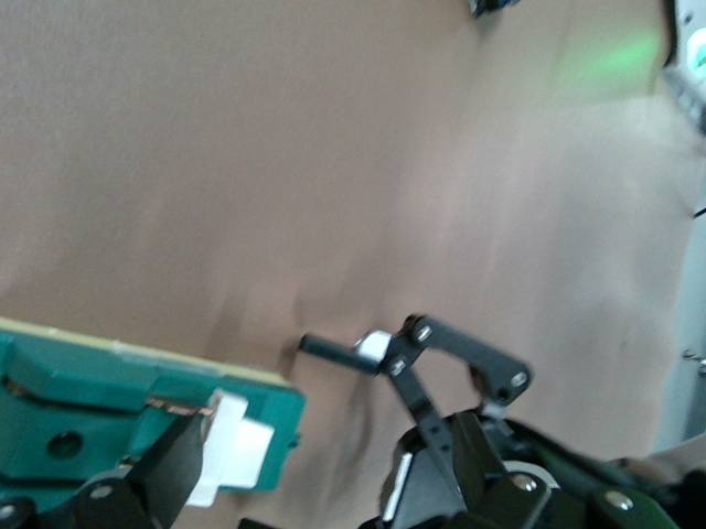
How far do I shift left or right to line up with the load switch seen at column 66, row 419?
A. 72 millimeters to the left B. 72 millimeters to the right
A
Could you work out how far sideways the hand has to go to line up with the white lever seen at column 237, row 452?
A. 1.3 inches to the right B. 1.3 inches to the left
B
